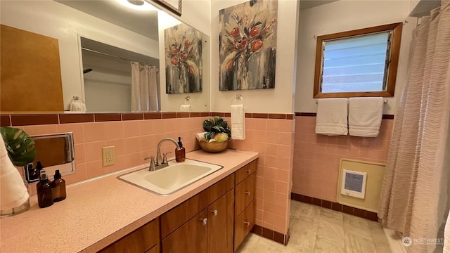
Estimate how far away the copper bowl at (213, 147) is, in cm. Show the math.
Edge pixels: (197, 143), (229, 143)
Physical size ≈ 28.8 cm
Size in the image = 229 - 197 = 32 px
Focal length ≈ 170 px
Distance from the camera = focal length · physical size / size in the image = 170 · 28.8 / 32 = 153.0 cm
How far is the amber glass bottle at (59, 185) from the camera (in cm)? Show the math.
Edge pixels: (56, 169), (61, 201)
Physical size ≈ 13.3 cm
Size in the image = √((61 - 56)² + (201 - 169)²) = 32 px
Distance from the camera = focal length · physical size / size in the image = 170 · 13.3 / 32 = 70.7 cm
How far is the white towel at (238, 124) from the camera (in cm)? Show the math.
Edge pixels: (237, 104), (238, 139)
Physical size ≈ 33.1 cm
Size in the image = √((238 - 237)² + (139 - 104)²) = 35 px
Distance from the camera = focal length · physical size / size in the image = 170 · 33.1 / 35 = 160.8 cm
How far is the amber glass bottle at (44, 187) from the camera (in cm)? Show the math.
Edge pixels: (41, 171), (46, 207)
Physical size ≈ 14.4 cm
Size in the image = √((46 - 41)² + (207 - 171)²) = 36 px
Distance from the camera = focal length · physical size / size in the image = 170 · 14.4 / 36 = 68.0 cm
